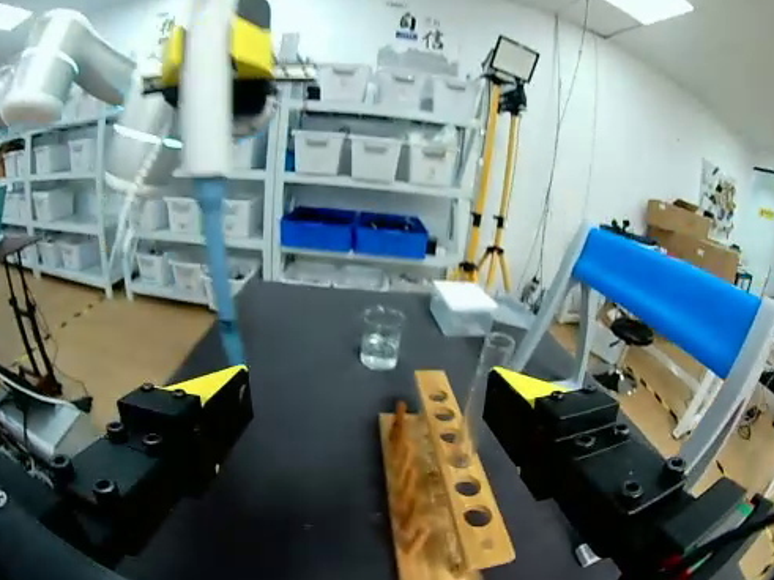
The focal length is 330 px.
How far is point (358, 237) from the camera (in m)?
1.84
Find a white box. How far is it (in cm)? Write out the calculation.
Pixel: (317, 147)
Edge pixels: (295, 152), (341, 152)
Span in the image = 341 - 295 = 46 px
Physical span ≈ 25.4 cm
Depth = focal length * physical span / span in the image = 330 * 25.4 / 46 = 182.2 cm
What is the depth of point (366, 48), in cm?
209.2
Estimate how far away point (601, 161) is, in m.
2.36
